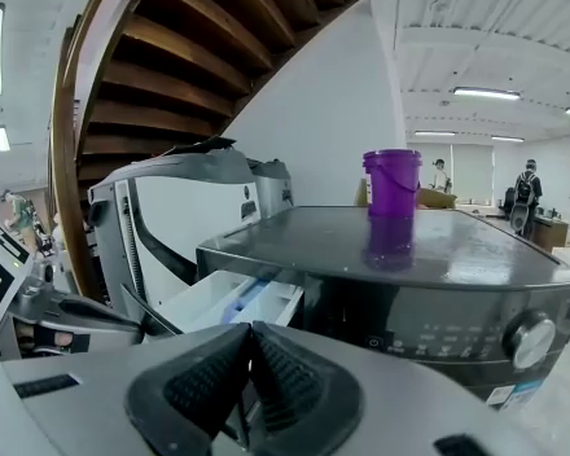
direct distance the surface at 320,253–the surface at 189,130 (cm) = 171.7
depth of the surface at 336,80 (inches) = 52.2
